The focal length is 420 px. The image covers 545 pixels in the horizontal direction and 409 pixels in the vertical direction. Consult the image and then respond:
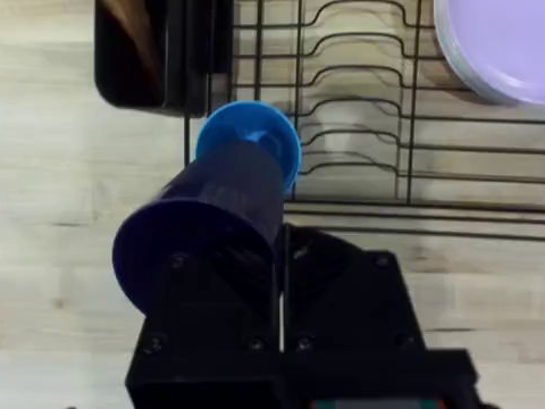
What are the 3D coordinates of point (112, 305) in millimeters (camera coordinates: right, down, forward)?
(-168, 106, 440)

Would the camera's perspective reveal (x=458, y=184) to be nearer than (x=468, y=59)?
No

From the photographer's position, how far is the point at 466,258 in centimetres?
41.5

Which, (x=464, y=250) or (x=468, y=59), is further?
(x=464, y=250)

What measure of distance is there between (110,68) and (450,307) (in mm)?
379

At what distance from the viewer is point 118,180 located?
0.426 m

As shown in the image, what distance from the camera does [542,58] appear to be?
1.101ft

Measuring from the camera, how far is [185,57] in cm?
30.5

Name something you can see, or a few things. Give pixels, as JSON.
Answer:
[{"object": "darker blue cup", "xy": [200, 227]}]

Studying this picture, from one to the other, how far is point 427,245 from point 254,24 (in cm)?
27.8

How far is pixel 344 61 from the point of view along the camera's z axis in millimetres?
402

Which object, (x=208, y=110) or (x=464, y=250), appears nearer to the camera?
(x=208, y=110)

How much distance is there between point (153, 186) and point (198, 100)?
12.1 cm

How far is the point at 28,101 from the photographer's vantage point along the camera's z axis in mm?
424

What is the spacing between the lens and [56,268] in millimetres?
440

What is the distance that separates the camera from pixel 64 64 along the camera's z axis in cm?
41.8

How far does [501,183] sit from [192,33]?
0.319 metres

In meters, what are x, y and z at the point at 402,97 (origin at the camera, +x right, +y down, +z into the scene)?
(0.127, -0.105, 0.403)
